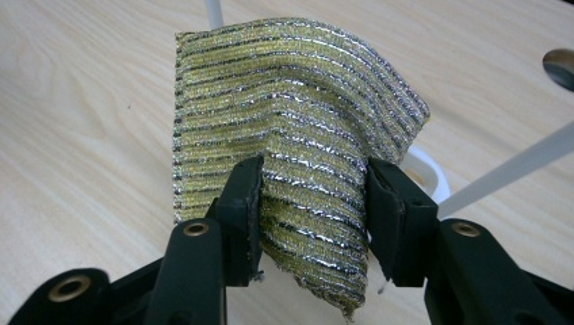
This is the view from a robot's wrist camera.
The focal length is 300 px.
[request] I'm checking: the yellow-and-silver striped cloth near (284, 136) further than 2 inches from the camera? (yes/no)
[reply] Yes
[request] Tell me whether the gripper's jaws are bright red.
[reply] No, they aren't.
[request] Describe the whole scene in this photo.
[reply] A black two-fingered gripper is holding a piece of gold-coloured, glittery striped material above a light wood-grain surface. Pale rods and part of a white rounded object are visible behind it, and there is a dark round hole or disc near the right edge.
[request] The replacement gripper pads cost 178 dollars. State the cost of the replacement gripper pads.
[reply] 178 dollars
